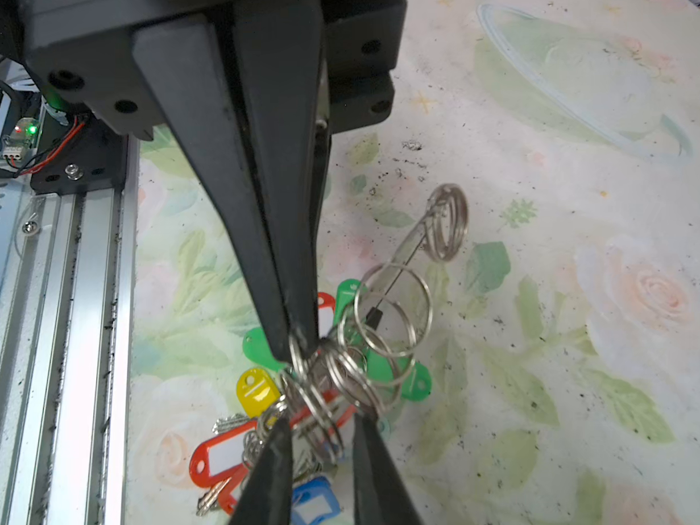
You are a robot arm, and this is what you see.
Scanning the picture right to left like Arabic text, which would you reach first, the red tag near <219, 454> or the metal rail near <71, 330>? The red tag
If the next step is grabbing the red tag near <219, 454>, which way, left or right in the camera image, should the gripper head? Left
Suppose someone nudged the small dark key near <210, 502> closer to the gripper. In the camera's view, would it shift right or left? Right
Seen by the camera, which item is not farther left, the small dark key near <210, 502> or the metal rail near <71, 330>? The small dark key
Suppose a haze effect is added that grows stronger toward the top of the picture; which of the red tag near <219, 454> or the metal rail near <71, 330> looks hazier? The metal rail
